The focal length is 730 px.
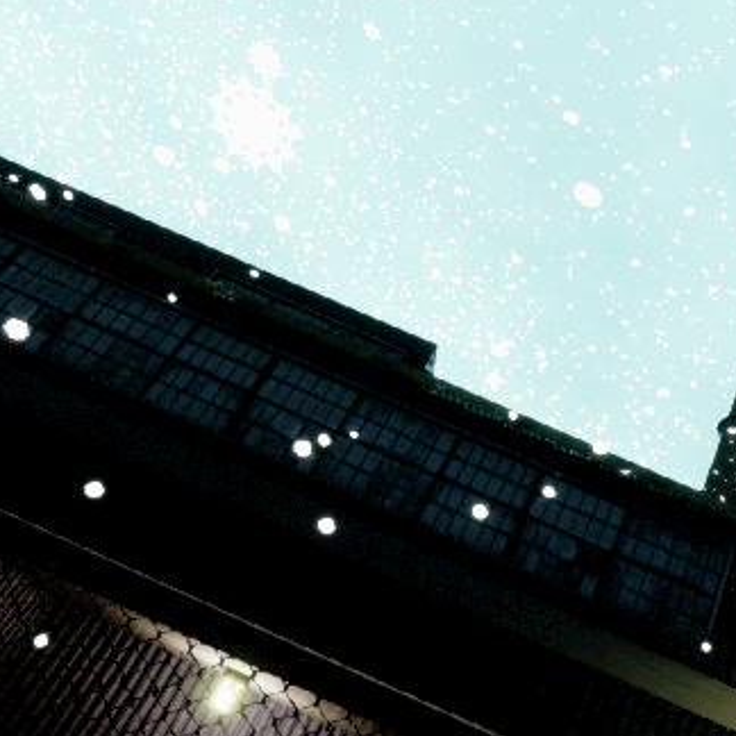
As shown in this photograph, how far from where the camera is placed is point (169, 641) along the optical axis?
885cm

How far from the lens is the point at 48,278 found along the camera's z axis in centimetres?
1126

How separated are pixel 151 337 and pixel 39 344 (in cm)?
134

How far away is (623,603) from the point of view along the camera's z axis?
8203mm

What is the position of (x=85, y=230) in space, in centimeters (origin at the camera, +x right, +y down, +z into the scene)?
(-368, -170, 1135)

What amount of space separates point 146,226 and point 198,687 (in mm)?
9316

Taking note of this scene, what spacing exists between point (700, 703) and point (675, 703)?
31cm

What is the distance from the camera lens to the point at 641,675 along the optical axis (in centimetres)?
755

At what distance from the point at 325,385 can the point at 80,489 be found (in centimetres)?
318

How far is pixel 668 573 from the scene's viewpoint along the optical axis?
839cm

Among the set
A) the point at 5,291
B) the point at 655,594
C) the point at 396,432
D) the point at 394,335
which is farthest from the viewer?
the point at 394,335

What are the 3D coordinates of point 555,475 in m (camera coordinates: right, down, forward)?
(2.48, 1.43, 9.23)

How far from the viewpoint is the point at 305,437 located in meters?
9.71

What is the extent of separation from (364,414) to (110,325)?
3.59m

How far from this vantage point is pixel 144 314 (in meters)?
10.9

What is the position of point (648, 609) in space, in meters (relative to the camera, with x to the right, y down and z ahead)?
(3.43, 2.97, 8.13)

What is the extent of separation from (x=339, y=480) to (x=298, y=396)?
53.6 inches

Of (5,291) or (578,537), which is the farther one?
(5,291)

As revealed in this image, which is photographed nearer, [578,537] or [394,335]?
[578,537]

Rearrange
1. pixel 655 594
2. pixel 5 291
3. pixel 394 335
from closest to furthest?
pixel 655 594 < pixel 5 291 < pixel 394 335

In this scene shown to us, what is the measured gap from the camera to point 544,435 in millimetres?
9306

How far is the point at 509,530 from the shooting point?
8835 millimetres
